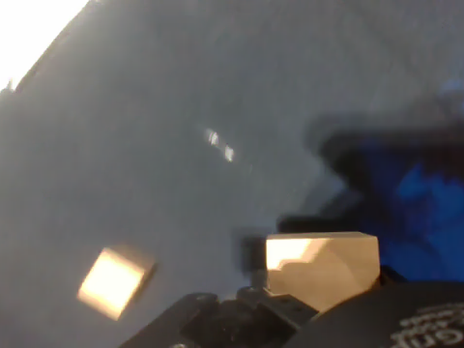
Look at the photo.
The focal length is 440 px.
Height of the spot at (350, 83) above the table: 0 in
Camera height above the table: 13 in
